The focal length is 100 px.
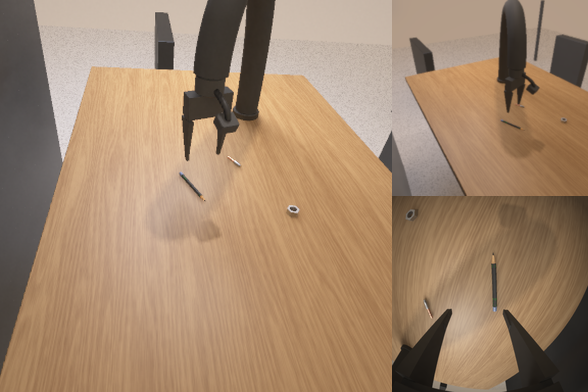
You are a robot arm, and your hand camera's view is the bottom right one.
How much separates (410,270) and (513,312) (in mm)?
269

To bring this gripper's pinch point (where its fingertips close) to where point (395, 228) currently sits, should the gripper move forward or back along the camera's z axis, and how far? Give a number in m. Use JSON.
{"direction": "back", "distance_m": 0.022}

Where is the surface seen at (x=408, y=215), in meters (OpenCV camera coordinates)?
(-0.173, -0.176, 0.112)

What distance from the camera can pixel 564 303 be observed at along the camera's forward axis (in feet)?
0.81

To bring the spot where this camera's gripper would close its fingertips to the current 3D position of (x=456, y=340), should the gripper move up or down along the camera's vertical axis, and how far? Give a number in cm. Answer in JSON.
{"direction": "down", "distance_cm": 11.3}

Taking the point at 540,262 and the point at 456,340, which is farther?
the point at 456,340

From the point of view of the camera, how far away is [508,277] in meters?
0.20

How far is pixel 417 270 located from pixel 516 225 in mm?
233

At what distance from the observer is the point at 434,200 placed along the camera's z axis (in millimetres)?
118

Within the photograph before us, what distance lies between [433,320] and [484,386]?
25.17 inches

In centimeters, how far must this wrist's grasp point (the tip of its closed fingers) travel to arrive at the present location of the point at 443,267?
11.8

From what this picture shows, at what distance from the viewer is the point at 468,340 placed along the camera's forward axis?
0.26m

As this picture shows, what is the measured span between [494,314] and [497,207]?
0.782 feet

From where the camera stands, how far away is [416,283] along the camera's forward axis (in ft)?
0.61

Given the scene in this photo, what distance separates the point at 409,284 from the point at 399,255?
80 millimetres

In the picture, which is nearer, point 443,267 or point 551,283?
point 443,267

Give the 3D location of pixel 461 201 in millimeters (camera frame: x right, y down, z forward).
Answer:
(-51, -186, 130)

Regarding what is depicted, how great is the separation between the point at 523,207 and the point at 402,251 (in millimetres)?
291

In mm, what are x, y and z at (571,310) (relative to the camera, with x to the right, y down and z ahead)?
(286, 55, 263)

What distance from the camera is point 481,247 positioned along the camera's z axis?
17.4 centimetres

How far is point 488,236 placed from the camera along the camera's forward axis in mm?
167

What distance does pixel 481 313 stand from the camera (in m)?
0.23

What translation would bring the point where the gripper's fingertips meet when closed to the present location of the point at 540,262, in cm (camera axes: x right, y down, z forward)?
(13.1, -9.6, 5.1)

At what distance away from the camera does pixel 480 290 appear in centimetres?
20.8
